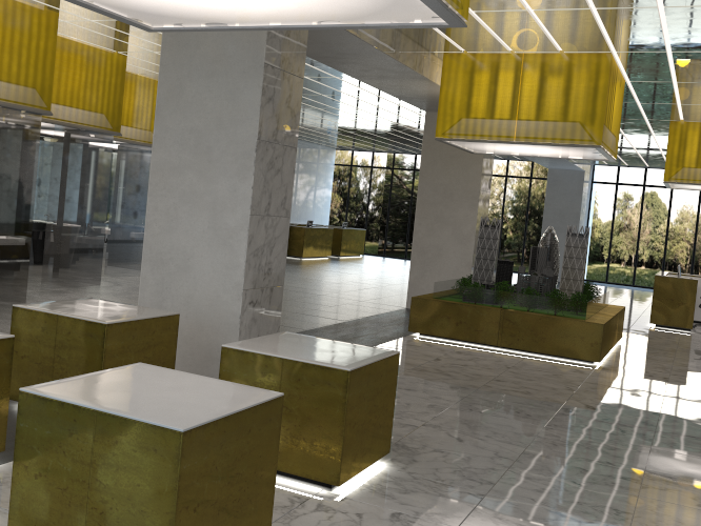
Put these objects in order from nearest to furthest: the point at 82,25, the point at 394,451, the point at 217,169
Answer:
the point at 394,451 → the point at 217,169 → the point at 82,25

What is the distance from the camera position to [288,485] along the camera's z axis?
8.37 metres

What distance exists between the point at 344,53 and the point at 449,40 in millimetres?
2354

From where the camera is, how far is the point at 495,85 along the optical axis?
1870cm

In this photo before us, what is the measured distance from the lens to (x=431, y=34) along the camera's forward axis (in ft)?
56.1

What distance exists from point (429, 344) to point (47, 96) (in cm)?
909

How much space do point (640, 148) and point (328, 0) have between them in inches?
1294

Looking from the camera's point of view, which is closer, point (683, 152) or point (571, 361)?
point (571, 361)

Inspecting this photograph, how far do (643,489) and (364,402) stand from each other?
3276 mm

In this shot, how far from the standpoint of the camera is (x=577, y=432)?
12.4m

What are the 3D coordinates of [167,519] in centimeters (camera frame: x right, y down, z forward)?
(-111, 155, 540)

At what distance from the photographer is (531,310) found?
63.3 ft

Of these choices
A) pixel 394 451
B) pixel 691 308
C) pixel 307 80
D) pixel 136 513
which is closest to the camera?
pixel 136 513

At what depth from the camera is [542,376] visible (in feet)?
54.7

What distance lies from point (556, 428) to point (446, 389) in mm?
2070

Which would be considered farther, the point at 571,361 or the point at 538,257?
the point at 538,257

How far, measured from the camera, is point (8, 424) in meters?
8.88

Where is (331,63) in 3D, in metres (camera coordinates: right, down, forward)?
(-0.38, -3.91, 17.82)

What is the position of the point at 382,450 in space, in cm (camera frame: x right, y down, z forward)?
(28, 188, 942)

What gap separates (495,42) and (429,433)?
29.6ft

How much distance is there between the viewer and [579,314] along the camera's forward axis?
1901cm

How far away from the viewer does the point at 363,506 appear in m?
8.13

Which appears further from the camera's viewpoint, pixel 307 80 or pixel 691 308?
pixel 691 308
